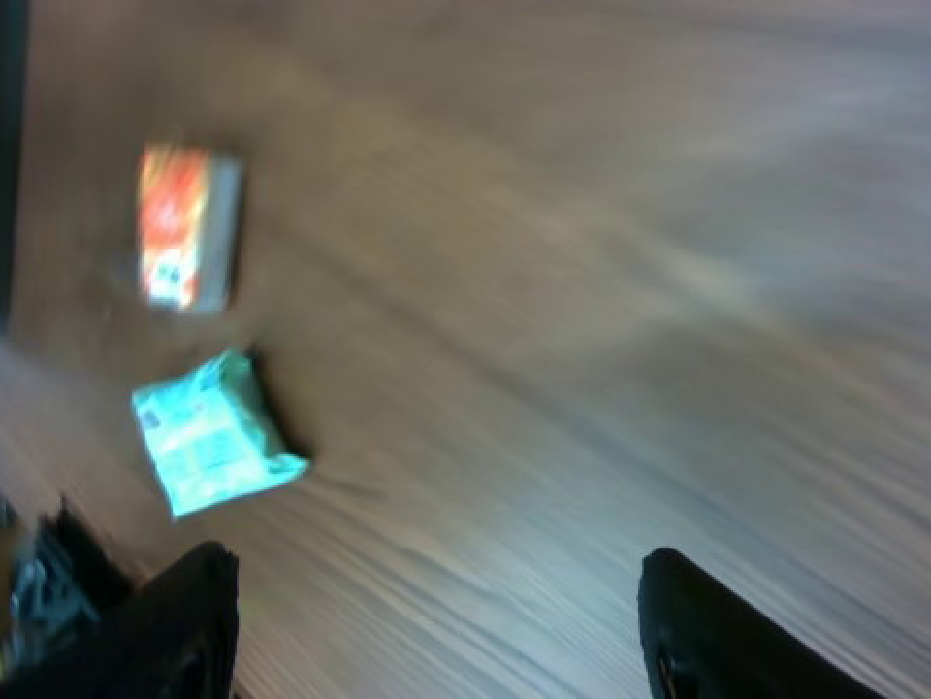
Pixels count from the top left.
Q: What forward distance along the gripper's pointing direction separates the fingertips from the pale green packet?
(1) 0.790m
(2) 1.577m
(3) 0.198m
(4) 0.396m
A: 3
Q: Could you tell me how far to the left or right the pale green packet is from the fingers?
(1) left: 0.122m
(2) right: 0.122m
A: 1
